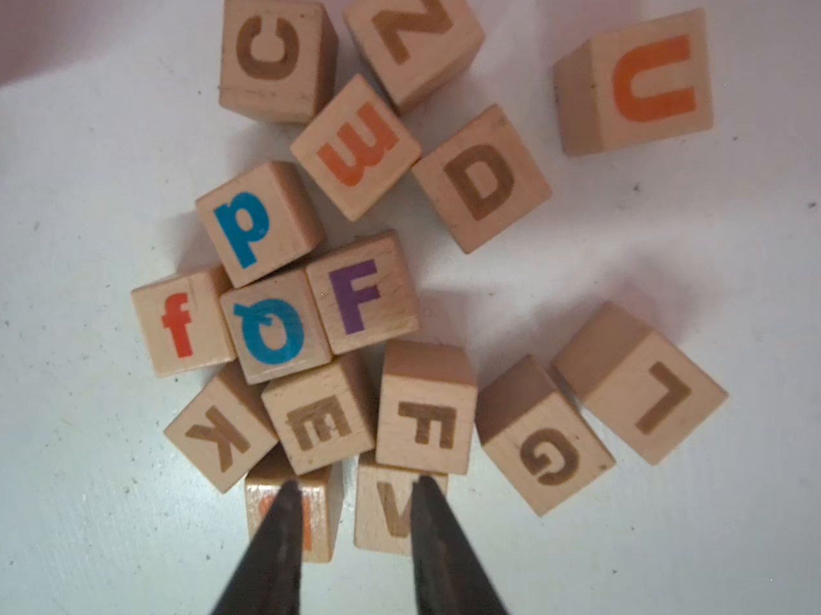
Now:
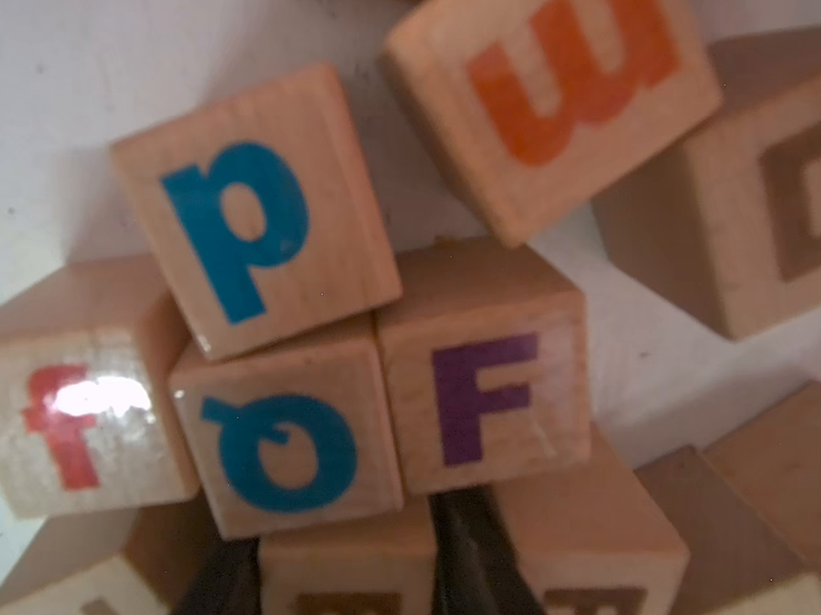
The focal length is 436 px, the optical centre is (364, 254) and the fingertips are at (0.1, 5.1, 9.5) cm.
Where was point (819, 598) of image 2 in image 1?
[568, 410]
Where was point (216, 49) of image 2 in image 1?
[238, 160]
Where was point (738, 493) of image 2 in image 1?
[544, 370]
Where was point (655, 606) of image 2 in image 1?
[464, 423]
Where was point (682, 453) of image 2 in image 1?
[522, 359]
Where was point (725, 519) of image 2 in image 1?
[528, 381]
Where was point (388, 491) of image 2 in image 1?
[321, 349]
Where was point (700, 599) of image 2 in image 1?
[503, 421]
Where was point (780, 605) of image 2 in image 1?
[545, 417]
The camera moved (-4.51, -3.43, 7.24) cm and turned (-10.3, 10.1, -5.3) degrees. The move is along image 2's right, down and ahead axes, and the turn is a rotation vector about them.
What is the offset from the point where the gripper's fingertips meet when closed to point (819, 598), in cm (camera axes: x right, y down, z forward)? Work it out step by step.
Same point in image 1: (568, 410)
Lens distortion: small
Corrected for the turn = (568, 410) rotated by (10.3, -10.1, 5.3) degrees = (464, 332)
Parallax in x = 464 − 819 = -355 px
Pixels from centre = 464 − 364 = 100 px
Depth = (focal length × move right − pixels from centre × move ahead) / parallax = (436 × (-4.51) − 100 × 7.24) / (-355) = (-1966.36 − 724) / (-355) = -2690.36 / (-355) = 7.6 cm
Right of the camera ≈ 7.9 cm
Down from the camera ≈ 5.6 cm
Offset = (right, down, depth) − fingertips = (7.9, 5.6, 7.6) − (0.1, 5.1, 9.5) = (7.8, 0.5, -1.9) cm
Between the fingers? no
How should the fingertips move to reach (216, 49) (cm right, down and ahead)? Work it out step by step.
Same point in image 1: (238, 160)
Lens distortion: small
Corrected for the turn = (238, 160) rotated by (10.3, -10.1, 5.3) degrees = (153, 46)
Parallax in x = 153 − 216 = -63 px
Pixels from centre = 153 − 364 = -211 px
Depth = (focal length × move right − pixels from centre × move ahead) / parallax = (436 × (-4.51) − (-211) × 7.24) / (-63) = (-1966.36 − (-1527.64)) / (-63) = -438.72 / (-63) = 7.0 cm
Right of the camera ≈ -2.4 cm
Down from the camera ≈ -3.1 cm
Offset = (right, down, depth) − fingertips = (-2.4, -3.1, 7.0) − (0.1, 5.1, 9.5) = (-2.5, -8.2, -2.5) cm
Between the fingers? no
